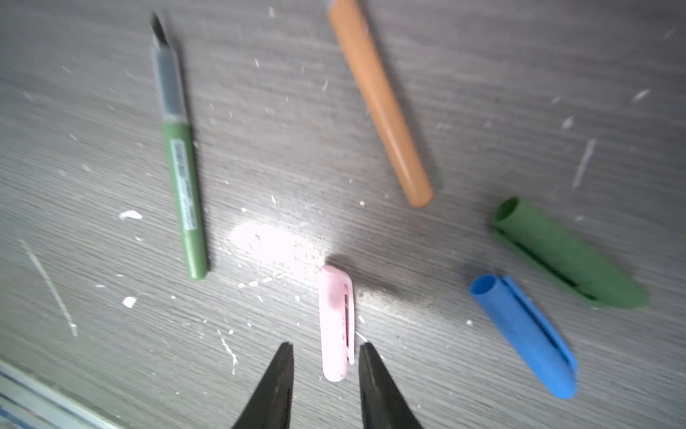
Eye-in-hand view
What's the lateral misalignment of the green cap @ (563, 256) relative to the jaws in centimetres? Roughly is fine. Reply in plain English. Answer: Probably 9 centimetres right.
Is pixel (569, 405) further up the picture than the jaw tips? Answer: No.
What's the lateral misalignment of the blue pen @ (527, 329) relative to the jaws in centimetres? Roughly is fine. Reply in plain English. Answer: Probably 8 centimetres right.
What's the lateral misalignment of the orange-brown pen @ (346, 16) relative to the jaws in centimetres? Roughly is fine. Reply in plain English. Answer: Probably 1 centimetre right.
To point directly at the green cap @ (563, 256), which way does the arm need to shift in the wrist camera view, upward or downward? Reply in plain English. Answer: Shift up.
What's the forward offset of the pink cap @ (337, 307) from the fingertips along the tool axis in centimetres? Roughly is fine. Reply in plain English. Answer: 3 centimetres ahead.
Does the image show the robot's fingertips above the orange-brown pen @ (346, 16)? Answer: No.
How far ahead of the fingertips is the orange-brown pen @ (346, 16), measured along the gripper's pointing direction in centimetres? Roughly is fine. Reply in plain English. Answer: Roughly 5 centimetres ahead of the tips.
